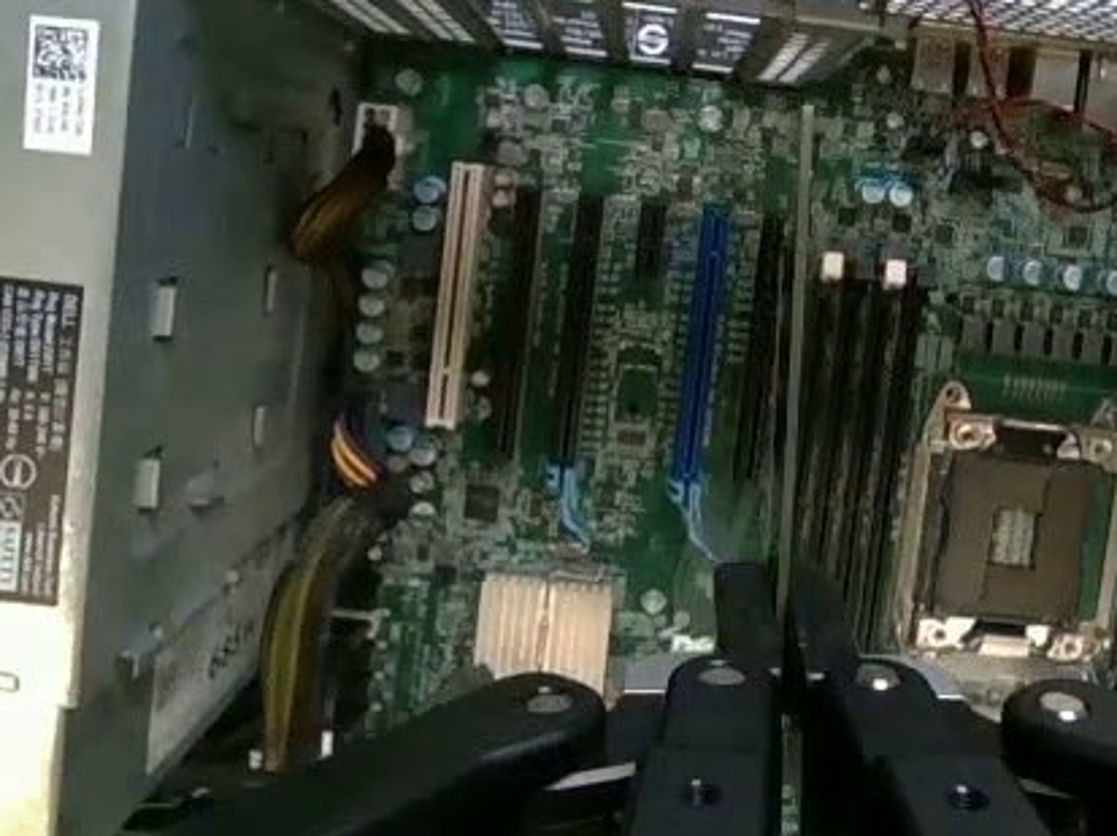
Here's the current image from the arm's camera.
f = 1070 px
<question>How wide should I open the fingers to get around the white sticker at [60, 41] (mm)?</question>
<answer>13 mm wide.</answer>
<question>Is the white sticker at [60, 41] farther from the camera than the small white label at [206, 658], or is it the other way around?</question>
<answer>It's the small white label.</answer>
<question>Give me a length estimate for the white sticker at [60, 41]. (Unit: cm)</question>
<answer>I'd guess 2.6 cm.</answer>
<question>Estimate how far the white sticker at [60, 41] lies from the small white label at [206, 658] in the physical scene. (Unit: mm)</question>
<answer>approx 170 mm</answer>
